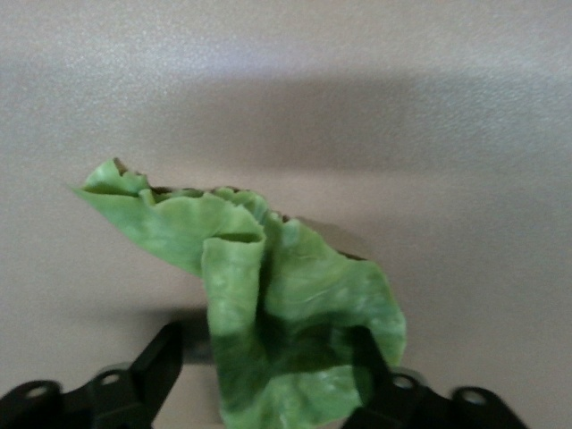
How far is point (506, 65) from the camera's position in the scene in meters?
0.117

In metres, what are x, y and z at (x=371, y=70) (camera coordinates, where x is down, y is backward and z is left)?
(-0.050, -0.116, -0.028)

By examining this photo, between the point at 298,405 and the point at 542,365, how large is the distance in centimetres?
11.5

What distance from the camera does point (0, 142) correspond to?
0.397 ft

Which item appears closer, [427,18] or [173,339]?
[427,18]

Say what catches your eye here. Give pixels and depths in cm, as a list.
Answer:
- wrinkly green lettuce (268, 295): 12.9 cm

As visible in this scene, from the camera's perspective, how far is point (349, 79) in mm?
117

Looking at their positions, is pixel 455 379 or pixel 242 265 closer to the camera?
pixel 242 265

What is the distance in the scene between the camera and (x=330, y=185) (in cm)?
12.9

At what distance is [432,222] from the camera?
5.31 inches

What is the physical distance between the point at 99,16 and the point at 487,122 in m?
0.135

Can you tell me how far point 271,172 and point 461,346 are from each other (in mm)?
116

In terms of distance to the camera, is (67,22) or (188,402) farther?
(188,402)

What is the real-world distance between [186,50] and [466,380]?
0.183m

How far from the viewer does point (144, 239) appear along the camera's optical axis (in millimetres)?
127

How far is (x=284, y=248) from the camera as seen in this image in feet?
0.410

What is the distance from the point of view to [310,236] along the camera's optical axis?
12.5 cm

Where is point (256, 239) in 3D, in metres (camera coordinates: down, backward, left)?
(0.007, -0.118, 0.011)
